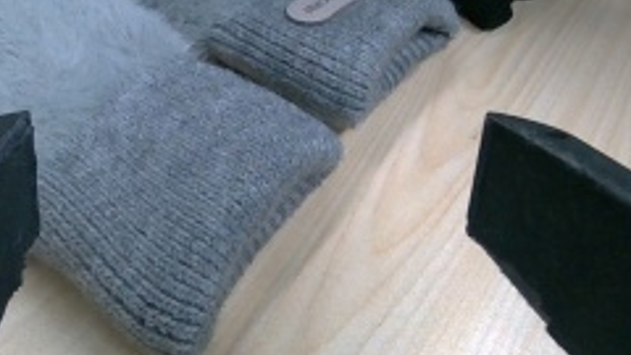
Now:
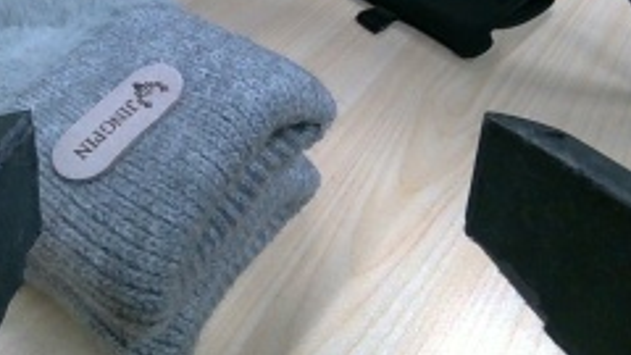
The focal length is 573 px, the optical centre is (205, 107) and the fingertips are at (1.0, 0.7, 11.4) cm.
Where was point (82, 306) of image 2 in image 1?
[97, 288]
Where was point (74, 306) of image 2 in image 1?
[89, 283]
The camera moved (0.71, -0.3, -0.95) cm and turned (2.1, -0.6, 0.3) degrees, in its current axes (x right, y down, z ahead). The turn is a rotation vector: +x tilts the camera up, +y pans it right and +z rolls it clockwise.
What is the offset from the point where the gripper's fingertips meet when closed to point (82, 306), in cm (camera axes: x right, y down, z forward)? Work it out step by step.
Match in image 1: (97, 288)
Lens distortion: small
Without the rotation = (97, 288) rotated by (-2.1, 0.6, -0.3) degrees = (103, 312)
Parallax in x = 103 - 82 = 21 px
Pixels from centre = 103 - 205 = -102 px
Depth = (focal length * move right - pixels from centre * move ahead) / parallax = (573 * 0.71 - (-102) * (-0.95)) / 21 = (406.83 - 96.9) / 21 = 309.93 / 21 = 14.8 cm
Right of the camera = (x - centre x) * depth / focal length = (82 - 205) * 14.8 / 573 = -3.2 cm
Down from the camera = (y - centre y) * depth / focal length = (306 - 107) * 14.8 / 573 = 5.1 cm
From the fingertips = (right, down, depth) - fingertips = (-3.2, 5.1, 14.8) - (1.0, 0.7, 11.4) = (-4.2, 4.4, 3.4) cm
Between the fingers? no
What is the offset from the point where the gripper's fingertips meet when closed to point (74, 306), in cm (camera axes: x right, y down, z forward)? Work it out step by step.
Match in image 1: (89, 283)
Lens distortion: small
Without the rotation = (89, 283) rotated by (-2.1, 0.6, -0.3) degrees = (95, 306)
Parallax in x = 95 - 74 = 21 px
Pixels from centre = 95 - 205 = -110 px
Depth = (focal length * move right - pixels from centre * move ahead) / parallax = (573 * 0.71 - (-110) * (-0.95)) / 21 = (406.83 - 104.5) / 21 = 302.33 / 21 = 14.4 cm
Right of the camera = (x - centre x) * depth / focal length = (74 - 205) * 14.4 / 573 = -3.3 cm
Down from the camera = (y - centre y) * depth / focal length = (306 - 107) * 14.4 / 573 = 5.0 cm
From the fingertips = (right, down, depth) - fingertips = (-3.3, 5.0, 14.4) - (1.0, 0.7, 11.4) = (-4.3, 4.3, 3.0) cm
Between the fingers? no
